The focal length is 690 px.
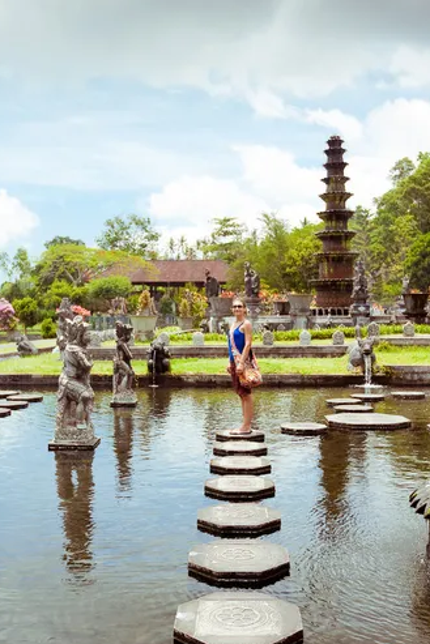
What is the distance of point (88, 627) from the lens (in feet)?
15.5

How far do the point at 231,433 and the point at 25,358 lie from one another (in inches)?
628

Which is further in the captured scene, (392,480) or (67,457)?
(67,457)

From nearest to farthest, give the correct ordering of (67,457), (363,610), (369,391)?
(363,610) < (67,457) < (369,391)

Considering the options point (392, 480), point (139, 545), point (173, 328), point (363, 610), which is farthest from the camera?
point (173, 328)

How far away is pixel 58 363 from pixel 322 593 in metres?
18.4

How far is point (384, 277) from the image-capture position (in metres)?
74.7

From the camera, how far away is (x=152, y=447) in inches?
433

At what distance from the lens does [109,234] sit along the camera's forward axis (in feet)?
228

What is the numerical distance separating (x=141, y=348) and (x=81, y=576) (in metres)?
19.0

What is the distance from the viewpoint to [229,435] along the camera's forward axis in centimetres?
1115

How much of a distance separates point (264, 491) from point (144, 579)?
2665 millimetres

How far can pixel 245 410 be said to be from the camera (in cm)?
1106

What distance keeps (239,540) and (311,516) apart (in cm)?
117

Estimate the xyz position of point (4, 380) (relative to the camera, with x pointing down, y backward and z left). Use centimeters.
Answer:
(173, -2045, 619)

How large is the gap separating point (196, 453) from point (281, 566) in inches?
189

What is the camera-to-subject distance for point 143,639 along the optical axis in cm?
459

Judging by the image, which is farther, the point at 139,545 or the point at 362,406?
the point at 362,406

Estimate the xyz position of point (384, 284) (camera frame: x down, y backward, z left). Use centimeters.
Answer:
(-396, -7229, -1780)

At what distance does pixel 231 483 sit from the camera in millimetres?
8294

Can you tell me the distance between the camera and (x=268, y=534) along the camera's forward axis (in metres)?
6.72

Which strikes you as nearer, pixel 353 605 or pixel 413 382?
pixel 353 605

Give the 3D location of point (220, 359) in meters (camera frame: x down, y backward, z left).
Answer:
(1.27, -23.04, -0.18)
